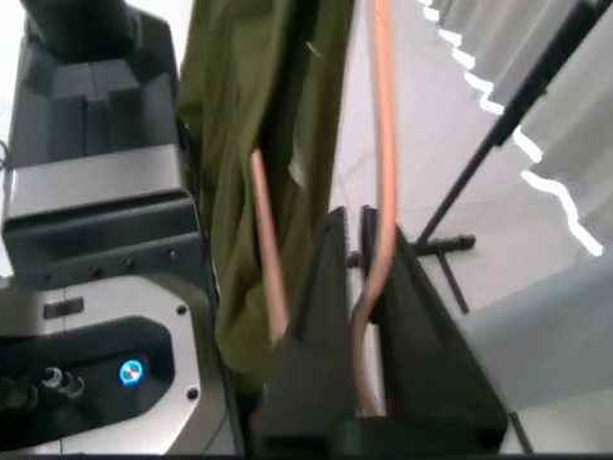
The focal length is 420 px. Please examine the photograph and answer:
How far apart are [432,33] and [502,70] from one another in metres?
0.435

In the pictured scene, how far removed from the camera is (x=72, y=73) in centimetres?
39.4

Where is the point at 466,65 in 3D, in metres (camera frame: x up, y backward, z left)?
(0.692, -1.706, -0.677)

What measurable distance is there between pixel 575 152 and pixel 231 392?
1.435 metres

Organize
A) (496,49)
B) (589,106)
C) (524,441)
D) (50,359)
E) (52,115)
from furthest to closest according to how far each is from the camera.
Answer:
(496,49), (589,106), (524,441), (52,115), (50,359)

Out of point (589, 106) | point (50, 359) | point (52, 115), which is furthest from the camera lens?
point (589, 106)

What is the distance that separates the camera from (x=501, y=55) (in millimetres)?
1530

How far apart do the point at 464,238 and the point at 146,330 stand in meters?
1.076

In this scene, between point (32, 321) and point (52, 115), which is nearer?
point (32, 321)

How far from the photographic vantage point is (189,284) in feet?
1.067

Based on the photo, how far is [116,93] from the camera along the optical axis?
39.4cm

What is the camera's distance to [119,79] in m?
0.399

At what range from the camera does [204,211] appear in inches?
14.47

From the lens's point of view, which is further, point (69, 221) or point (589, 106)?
point (589, 106)

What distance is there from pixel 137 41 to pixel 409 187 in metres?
1.048

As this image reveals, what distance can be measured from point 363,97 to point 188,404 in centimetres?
142.8

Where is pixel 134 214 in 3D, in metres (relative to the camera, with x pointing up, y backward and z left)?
(0.013, -0.341, 0.140)

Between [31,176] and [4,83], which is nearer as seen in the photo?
[31,176]

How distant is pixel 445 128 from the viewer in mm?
1508

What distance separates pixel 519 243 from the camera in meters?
1.269

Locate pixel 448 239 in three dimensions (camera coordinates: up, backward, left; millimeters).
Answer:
(-28, -1201, -421)

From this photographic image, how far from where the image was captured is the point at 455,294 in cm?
113.5

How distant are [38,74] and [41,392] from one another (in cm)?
29.0
